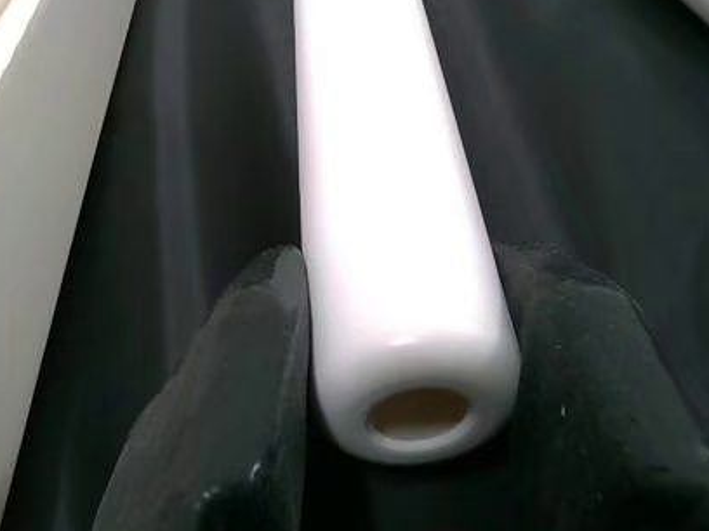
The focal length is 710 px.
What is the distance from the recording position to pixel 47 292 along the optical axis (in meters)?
0.107

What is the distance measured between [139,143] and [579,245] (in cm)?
8.8

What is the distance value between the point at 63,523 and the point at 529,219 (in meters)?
0.083

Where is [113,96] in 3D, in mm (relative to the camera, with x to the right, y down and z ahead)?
(-53, -37, 149)

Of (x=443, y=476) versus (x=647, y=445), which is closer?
(x=647, y=445)

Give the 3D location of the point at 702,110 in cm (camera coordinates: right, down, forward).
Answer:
(6.6, -2.9, 13.0)

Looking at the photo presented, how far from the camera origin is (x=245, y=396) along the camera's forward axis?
0.061 m

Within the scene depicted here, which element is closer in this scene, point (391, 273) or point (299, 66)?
point (391, 273)

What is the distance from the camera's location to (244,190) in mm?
121

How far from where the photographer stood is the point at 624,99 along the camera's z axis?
0.135m

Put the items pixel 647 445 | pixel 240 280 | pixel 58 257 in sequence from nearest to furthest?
pixel 647 445
pixel 240 280
pixel 58 257

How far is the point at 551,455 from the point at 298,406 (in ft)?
0.082

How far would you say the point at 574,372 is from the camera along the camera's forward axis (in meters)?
0.064

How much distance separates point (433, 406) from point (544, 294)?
0.69 inches

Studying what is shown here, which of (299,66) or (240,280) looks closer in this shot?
(240,280)

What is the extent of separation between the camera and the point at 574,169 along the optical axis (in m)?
0.125

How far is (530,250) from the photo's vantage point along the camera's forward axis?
0.279 feet

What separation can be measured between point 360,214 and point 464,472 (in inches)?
1.34

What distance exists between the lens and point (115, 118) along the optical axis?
14.6 centimetres

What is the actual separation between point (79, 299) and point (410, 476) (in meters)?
0.066

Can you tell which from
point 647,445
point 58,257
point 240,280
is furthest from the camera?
point 58,257

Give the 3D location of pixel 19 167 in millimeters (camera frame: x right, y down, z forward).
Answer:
(-47, -14, 96)

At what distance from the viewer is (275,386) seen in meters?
0.063
